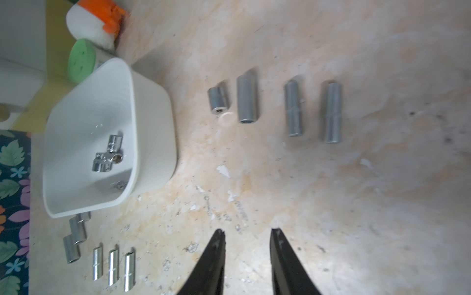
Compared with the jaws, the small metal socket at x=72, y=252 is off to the left.
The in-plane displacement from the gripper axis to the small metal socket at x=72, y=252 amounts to 33 centimetres left and 23 centimetres down.
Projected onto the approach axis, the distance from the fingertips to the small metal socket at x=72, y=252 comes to 14 centimetres.
